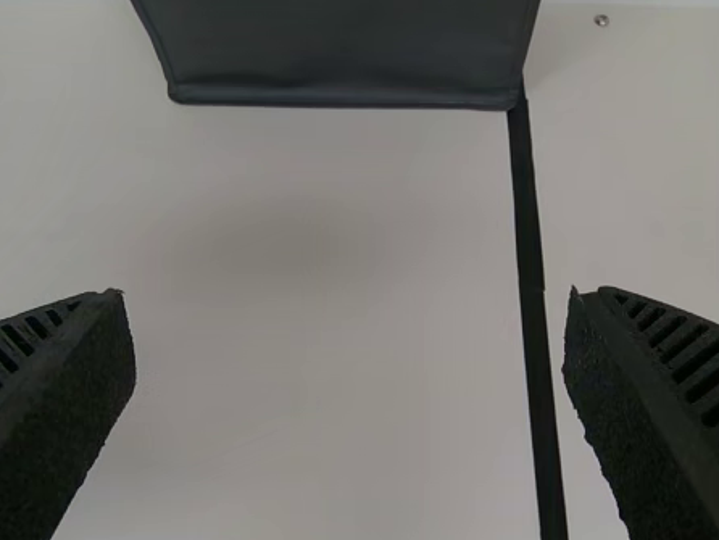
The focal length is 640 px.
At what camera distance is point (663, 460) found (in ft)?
0.25

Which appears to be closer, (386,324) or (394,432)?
(394,432)

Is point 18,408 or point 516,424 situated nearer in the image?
point 18,408

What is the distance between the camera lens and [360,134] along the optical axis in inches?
20.69

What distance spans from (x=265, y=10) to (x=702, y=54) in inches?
15.27

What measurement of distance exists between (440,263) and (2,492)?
41.2 centimetres

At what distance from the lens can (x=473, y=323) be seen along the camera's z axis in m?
0.45

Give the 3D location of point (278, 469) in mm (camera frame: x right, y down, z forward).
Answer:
(-53, 131, 417)

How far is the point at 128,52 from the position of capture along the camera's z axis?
0.57 m

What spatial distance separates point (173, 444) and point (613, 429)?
38.3cm

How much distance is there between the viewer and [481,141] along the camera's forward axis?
0.52 metres

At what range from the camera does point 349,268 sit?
1.561 feet

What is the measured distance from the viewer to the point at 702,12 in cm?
57.0

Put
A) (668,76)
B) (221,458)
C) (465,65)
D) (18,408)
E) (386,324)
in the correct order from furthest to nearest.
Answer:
(668,76) → (465,65) → (386,324) → (221,458) → (18,408)

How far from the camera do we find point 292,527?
1.320 ft

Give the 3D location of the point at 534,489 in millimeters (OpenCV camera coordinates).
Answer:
(114, 142, 405)

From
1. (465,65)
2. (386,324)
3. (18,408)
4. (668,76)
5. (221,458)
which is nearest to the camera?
(18,408)

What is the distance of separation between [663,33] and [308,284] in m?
0.40

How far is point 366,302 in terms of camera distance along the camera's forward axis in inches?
18.27

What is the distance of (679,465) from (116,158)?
1.715ft

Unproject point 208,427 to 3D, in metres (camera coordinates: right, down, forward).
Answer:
(-0.101, 0.106, 0.431)

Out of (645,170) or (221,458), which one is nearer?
(221,458)

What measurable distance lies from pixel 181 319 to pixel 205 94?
0.644ft
